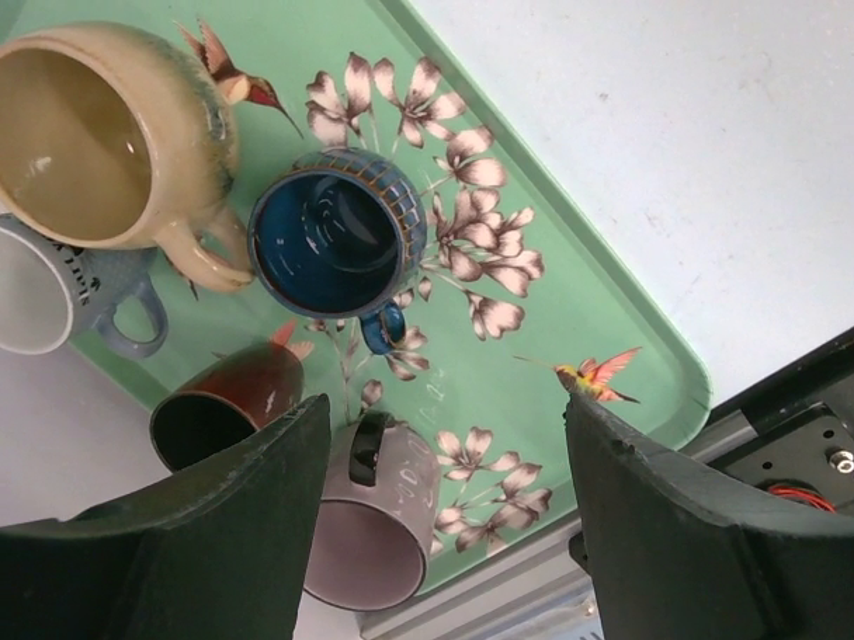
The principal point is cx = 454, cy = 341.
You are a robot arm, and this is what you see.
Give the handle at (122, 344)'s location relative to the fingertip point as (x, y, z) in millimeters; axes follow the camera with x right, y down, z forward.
[-177, -16, 144]
